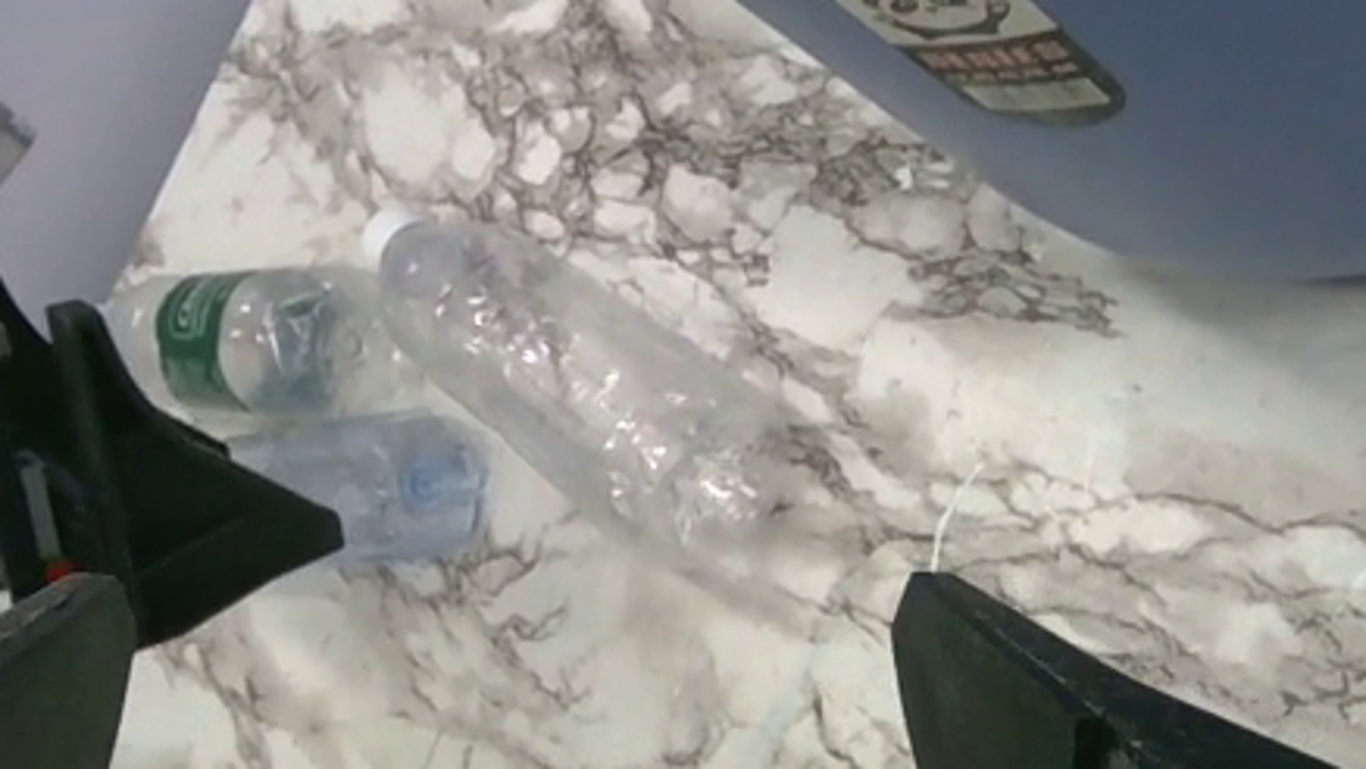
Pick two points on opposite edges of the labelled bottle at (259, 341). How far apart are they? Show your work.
Physical size ≈ 6.1 cm
Edge pixels: (259, 270), (259, 417)
Size in the image = 417 - 270 = 147 px
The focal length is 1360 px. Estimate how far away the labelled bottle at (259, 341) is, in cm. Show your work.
Distance from the camera = focal length × physical size / size in the image = 1360 × 6.1 / 147 = 56.4 cm
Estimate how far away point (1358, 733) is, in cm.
30.6
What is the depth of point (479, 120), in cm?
58.6
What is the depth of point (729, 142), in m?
0.486
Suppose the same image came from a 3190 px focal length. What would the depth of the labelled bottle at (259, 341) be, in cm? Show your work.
Distance from the camera = focal length × physical size / size in the image = 3190 × 6.1 / 147 = 132.4 cm
